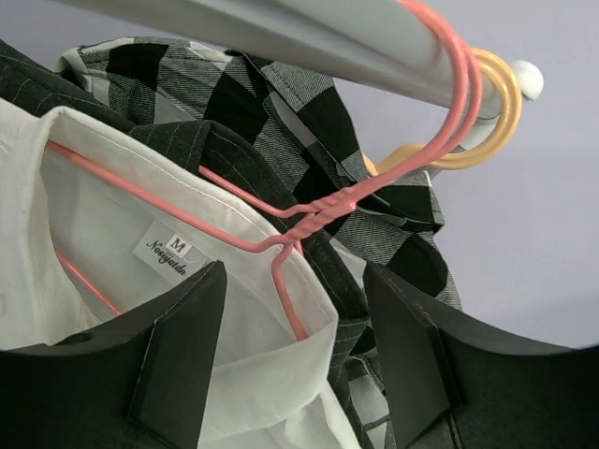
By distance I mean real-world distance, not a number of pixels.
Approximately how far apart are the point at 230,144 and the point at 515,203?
427 mm

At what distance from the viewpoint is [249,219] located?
0.17 m

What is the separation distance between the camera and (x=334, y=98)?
206mm

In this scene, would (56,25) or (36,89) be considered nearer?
(36,89)

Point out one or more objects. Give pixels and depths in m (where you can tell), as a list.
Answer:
- beige hanger (510, 103)
- rail (282, 32)
- white shirt (104, 225): 0.195 m
- pink hanger (309, 220)

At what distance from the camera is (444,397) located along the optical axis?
0.07 m

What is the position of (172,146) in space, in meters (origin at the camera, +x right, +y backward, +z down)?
(-0.064, -0.180, -0.040)

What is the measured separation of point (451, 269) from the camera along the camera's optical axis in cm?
56.2

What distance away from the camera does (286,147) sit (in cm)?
23.9

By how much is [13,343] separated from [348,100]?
1.173ft

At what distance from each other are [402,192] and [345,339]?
9.6 centimetres

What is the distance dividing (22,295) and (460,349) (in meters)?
0.18

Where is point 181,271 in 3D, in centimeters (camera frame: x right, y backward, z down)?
(-6.2, -19.0, 2.3)

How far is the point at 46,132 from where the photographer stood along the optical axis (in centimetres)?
16.2

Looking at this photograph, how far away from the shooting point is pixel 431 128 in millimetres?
418

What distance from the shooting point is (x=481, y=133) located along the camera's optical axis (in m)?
0.21

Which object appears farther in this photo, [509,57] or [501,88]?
[509,57]

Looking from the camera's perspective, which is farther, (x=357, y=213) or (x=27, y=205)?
(x=357, y=213)
